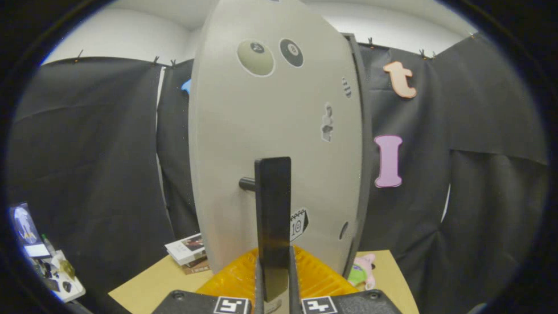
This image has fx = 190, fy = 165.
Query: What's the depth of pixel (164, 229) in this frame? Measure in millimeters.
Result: Depth: 942 millimeters.
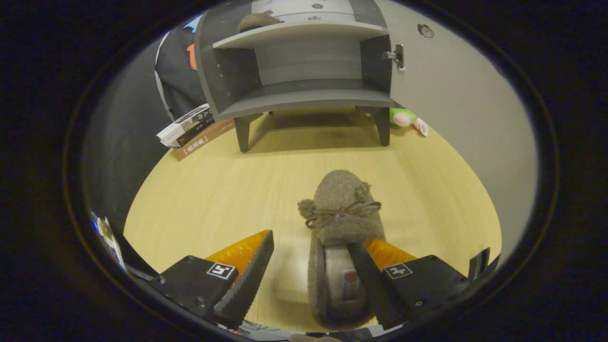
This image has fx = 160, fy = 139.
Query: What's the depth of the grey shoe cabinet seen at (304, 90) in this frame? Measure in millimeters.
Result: Depth: 277 millimeters.
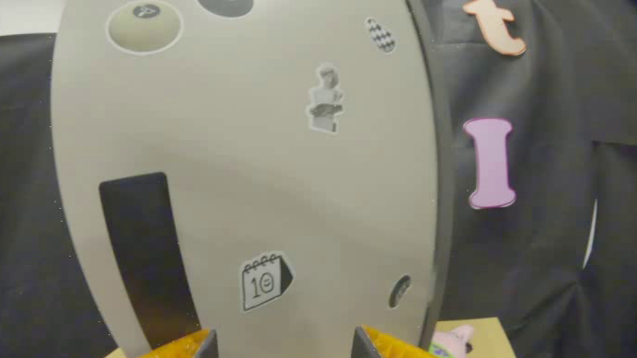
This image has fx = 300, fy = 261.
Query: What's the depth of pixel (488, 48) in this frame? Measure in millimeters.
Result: Depth: 763 millimeters.
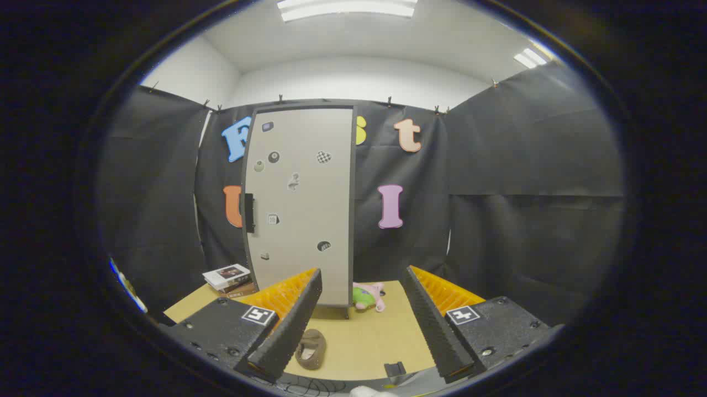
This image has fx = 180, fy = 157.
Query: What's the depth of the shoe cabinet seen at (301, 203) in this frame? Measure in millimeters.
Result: Depth: 556 millimeters.
